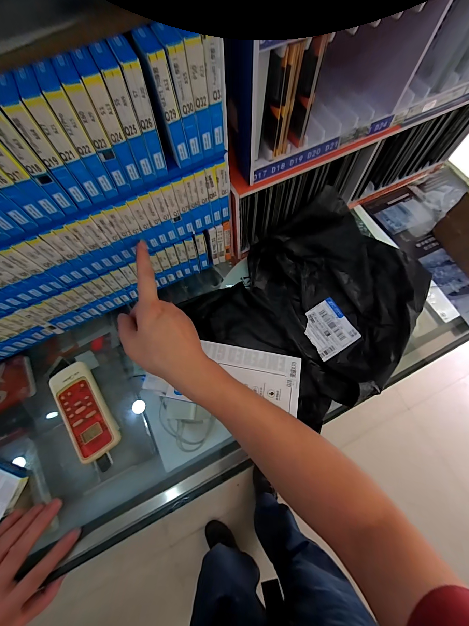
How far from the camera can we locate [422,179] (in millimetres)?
492

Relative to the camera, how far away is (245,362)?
36.7cm

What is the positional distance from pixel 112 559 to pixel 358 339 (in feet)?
4.956

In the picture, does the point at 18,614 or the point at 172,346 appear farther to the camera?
the point at 18,614

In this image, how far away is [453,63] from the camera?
0.307 m

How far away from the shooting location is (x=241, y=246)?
42.1 centimetres

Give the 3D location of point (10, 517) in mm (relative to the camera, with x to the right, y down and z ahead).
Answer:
(-276, 252, 313)

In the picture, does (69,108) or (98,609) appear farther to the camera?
(98,609)

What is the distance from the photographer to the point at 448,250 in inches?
17.04

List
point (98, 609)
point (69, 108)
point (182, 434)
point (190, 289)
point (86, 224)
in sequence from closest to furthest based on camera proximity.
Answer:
point (69, 108) < point (86, 224) < point (182, 434) < point (190, 289) < point (98, 609)

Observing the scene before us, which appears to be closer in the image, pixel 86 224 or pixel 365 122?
pixel 86 224

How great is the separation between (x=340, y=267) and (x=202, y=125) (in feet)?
0.973

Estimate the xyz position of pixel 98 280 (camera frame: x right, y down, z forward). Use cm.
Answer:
(-18.1, -4.4, 33.9)

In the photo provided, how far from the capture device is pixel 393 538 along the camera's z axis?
220mm

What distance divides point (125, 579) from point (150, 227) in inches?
61.35

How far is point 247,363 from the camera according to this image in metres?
0.366

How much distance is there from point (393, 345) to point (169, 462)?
533 millimetres

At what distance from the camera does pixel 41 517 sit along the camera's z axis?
30.6 cm

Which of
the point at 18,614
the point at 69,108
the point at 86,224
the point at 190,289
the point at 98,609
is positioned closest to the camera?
the point at 69,108

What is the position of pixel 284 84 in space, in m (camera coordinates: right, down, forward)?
(0.046, -0.212, 0.236)

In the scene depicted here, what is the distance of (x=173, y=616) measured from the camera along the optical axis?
106.9 centimetres

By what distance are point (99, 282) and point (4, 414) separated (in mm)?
488

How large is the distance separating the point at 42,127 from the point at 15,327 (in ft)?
0.907
